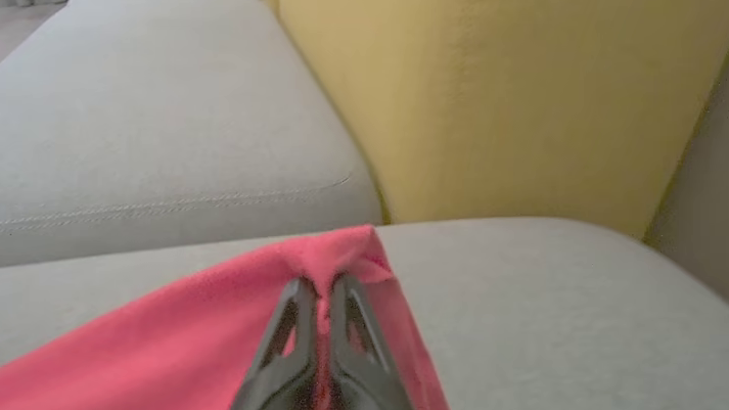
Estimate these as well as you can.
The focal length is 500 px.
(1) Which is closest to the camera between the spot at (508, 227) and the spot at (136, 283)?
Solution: The spot at (136, 283).
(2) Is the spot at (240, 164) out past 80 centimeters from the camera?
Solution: Nope.
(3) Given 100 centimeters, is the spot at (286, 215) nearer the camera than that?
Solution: Yep.
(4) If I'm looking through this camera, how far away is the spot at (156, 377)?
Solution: About 12.1 centimeters.
